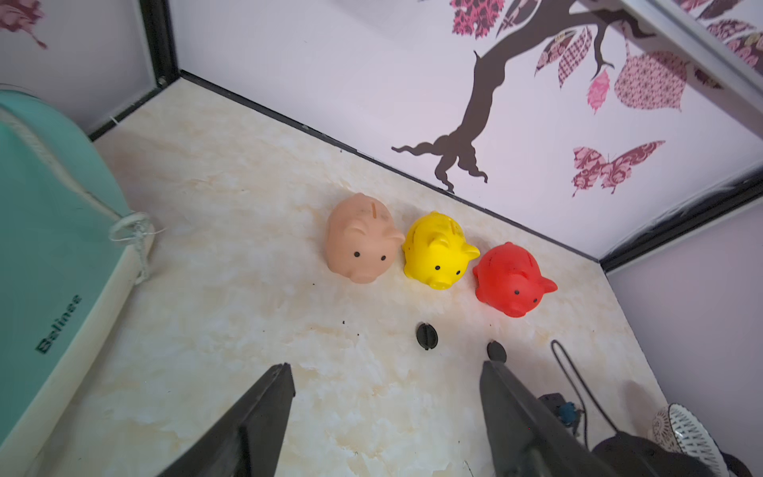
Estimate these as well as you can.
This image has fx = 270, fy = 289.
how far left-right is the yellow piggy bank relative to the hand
Approximately 0.081 metres to the right.
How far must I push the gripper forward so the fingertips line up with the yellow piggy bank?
Close to 0.273 metres.
